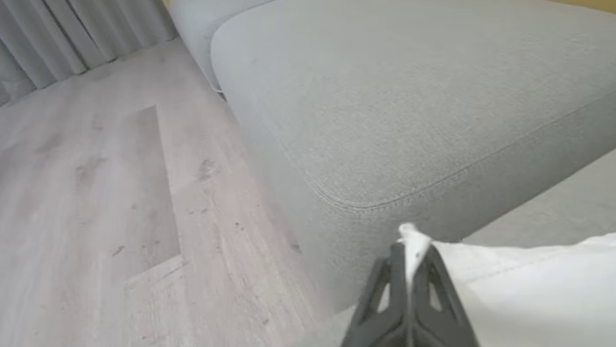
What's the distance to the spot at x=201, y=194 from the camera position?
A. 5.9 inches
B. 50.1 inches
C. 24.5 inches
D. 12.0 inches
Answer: B.
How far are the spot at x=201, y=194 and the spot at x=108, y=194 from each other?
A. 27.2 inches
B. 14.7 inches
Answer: B.
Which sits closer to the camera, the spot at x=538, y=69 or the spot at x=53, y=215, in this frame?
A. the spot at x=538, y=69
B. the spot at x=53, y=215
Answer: A.
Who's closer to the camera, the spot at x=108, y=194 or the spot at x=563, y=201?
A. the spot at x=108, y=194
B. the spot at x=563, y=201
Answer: B.
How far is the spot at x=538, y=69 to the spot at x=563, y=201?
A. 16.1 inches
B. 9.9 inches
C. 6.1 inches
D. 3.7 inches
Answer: B.
